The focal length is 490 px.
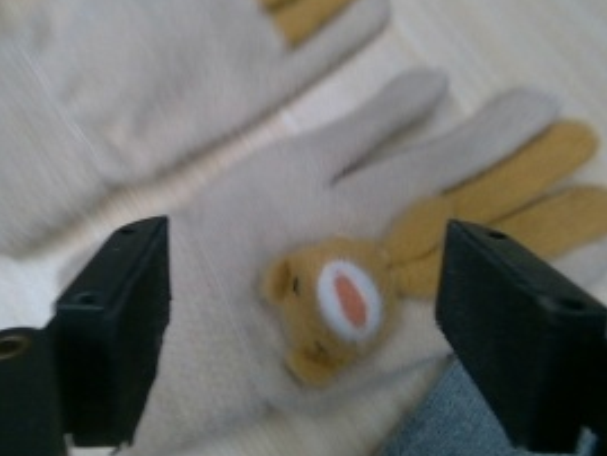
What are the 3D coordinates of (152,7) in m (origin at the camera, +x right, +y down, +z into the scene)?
(-0.069, -0.100, 0.214)

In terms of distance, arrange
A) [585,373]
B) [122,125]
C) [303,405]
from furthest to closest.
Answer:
[122,125] > [303,405] > [585,373]

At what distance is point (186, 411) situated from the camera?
6.81 inches

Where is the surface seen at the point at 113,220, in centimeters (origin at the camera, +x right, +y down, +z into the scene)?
(-7.5, -0.3, 18.9)

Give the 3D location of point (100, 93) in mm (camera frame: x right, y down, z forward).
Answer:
(-87, -58, 202)

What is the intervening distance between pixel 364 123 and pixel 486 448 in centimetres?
12.6

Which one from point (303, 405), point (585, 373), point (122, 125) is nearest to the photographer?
point (585, 373)

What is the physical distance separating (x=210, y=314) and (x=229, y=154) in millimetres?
65

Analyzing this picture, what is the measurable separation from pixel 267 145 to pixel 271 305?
6.5cm

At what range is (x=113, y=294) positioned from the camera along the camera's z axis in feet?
0.229

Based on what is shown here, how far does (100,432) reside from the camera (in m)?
0.069

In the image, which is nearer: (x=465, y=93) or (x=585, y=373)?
(x=585, y=373)

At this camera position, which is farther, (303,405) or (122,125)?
(122,125)

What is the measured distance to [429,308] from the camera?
0.608 feet

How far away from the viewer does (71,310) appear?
0.065 meters

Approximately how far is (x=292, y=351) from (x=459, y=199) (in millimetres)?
85

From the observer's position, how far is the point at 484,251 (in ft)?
0.289

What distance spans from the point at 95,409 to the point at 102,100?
16.5 centimetres

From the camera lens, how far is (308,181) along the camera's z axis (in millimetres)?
198

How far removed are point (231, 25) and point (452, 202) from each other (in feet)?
0.398

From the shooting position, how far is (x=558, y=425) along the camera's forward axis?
0.074 meters

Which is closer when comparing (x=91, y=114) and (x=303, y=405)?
(x=303, y=405)

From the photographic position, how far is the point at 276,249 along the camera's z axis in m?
0.190
